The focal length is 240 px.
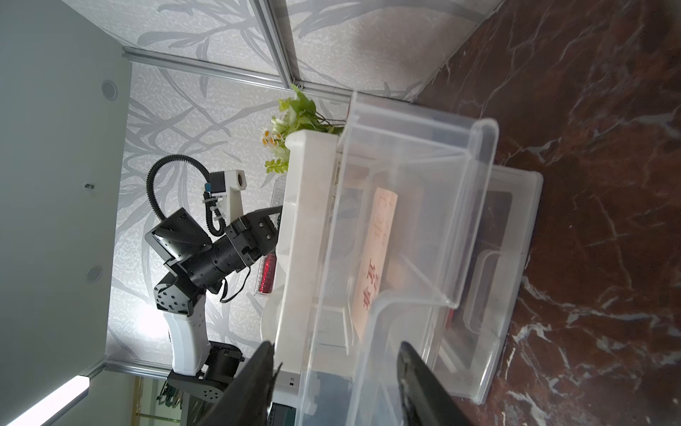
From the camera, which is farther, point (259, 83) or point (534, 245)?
point (259, 83)

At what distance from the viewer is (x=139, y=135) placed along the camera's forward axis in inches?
32.89

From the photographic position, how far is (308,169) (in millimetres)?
220

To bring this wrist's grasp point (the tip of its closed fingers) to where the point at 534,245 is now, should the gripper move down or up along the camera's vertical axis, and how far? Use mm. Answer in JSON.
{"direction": "up", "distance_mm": 23}

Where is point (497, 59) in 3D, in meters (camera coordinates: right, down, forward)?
(0.226, -0.198, 0.328)

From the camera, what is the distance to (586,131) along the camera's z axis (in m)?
0.20

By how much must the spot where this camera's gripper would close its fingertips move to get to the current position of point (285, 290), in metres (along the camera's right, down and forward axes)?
(-0.047, 0.019, 0.139)

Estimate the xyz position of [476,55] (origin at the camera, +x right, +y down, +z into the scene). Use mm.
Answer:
(233, -238, 385)

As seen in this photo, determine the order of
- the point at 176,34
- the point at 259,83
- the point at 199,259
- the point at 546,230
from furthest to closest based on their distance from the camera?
the point at 259,83 → the point at 176,34 → the point at 199,259 → the point at 546,230

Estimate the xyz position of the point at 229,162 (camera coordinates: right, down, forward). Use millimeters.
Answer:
(-364, -172, 847)

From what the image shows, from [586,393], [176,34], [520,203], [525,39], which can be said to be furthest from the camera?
[176,34]

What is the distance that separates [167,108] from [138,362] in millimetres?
877

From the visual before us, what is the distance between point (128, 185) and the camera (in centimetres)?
84.7

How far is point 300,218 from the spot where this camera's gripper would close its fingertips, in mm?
142

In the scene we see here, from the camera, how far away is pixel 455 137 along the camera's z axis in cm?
10.8

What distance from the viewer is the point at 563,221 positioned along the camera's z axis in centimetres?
20.3

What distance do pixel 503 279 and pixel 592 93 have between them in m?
0.17

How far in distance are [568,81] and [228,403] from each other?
0.33 meters

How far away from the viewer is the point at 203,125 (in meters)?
0.83

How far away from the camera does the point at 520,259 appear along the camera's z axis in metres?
0.23

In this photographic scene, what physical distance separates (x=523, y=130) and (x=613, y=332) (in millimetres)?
190

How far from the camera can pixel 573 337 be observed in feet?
0.59

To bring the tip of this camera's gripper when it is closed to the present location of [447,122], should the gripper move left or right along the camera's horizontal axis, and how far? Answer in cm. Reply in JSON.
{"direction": "right", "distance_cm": 5.0}

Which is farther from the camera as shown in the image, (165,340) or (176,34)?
(165,340)

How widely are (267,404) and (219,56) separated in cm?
89.4

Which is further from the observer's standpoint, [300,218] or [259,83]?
[259,83]

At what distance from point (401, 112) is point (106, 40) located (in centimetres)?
111.0
